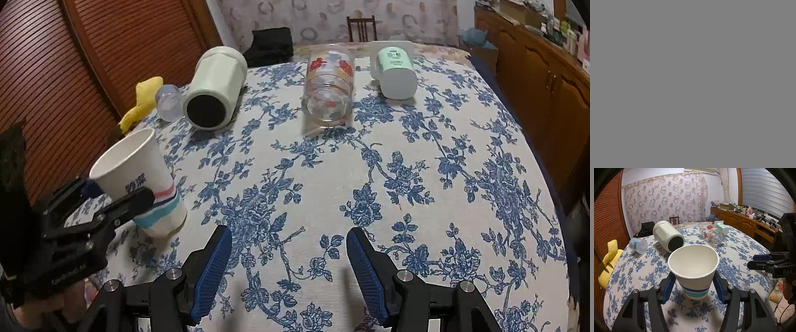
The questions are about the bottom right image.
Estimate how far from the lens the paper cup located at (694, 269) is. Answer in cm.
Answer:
I'd estimate 12.9 centimetres.
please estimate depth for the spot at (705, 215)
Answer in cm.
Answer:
It's about 209.8 centimetres away.
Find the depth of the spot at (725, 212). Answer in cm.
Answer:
I'd estimate 152.0 centimetres.
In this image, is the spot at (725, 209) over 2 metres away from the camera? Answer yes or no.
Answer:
no
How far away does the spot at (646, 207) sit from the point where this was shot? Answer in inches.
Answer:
Close to 56.6 inches.
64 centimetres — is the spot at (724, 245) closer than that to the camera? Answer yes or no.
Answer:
yes
